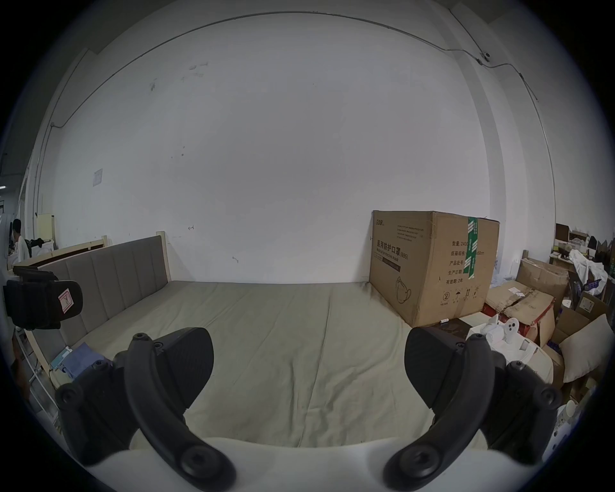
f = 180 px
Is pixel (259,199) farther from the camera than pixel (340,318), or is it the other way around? Pixel (259,199).
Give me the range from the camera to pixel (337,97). 39.1 inches.
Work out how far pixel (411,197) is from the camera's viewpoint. 45.2 inches.
